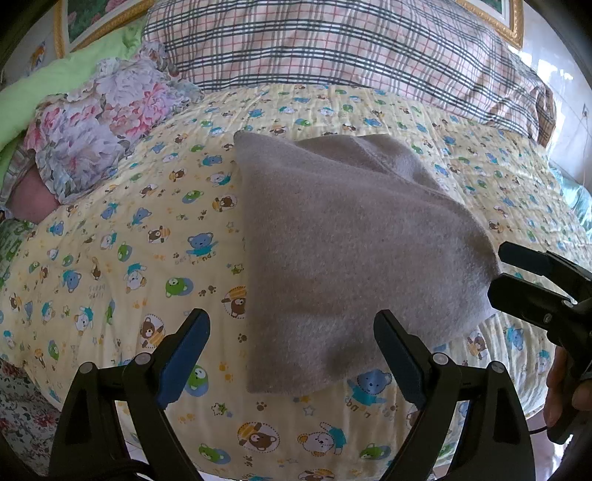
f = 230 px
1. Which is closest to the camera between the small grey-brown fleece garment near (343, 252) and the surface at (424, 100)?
small grey-brown fleece garment near (343, 252)
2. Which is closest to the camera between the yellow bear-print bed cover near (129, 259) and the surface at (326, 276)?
surface at (326, 276)
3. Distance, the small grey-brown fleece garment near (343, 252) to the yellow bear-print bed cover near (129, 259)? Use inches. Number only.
8.7
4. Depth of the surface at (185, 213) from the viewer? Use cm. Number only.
25.5
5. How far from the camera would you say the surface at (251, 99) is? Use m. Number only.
0.429
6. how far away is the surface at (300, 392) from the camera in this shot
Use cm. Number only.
11.9
